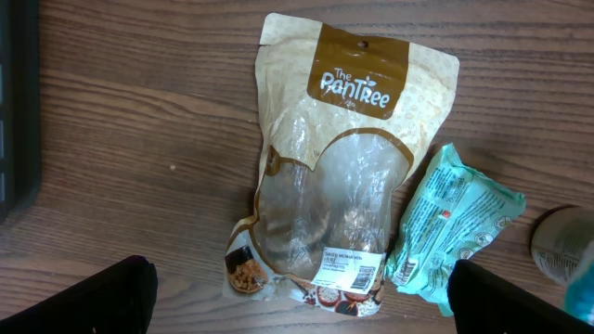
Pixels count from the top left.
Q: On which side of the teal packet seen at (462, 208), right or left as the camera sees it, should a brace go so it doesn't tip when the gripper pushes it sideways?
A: right
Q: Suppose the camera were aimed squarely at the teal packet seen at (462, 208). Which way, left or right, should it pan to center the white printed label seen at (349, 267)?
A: left
